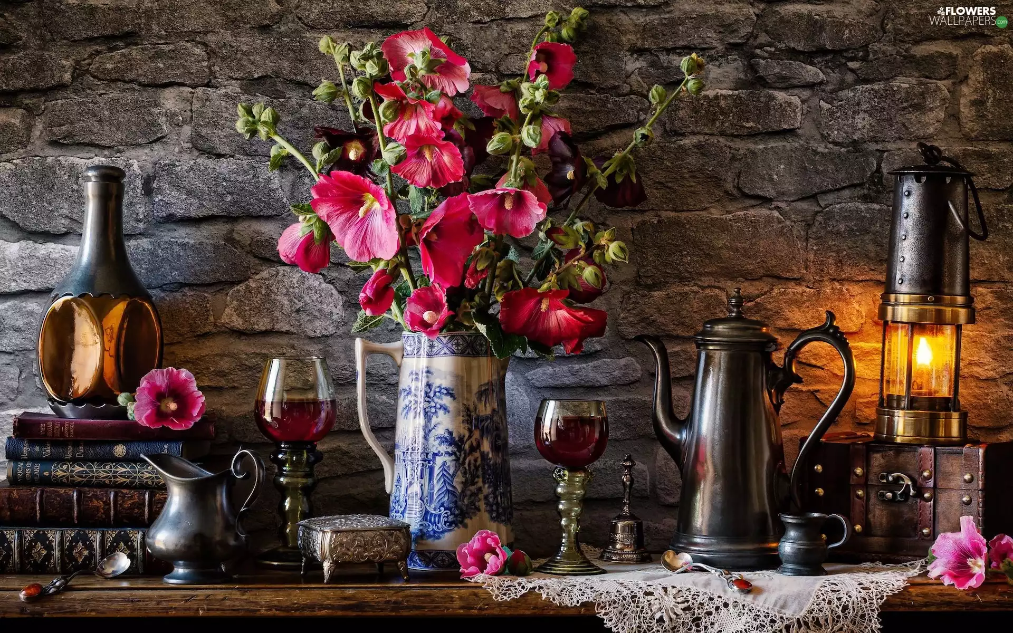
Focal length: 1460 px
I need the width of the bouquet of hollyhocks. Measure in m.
0.34 m
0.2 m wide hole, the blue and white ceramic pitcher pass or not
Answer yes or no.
yes
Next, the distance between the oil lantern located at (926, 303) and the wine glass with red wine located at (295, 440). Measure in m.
0.57 m
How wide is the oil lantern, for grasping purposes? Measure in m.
0.08 m
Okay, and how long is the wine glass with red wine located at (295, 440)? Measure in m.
0.18 m
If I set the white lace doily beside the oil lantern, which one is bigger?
the white lace doily
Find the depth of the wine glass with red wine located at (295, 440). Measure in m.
1.27 m
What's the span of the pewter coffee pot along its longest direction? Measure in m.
0.24 m
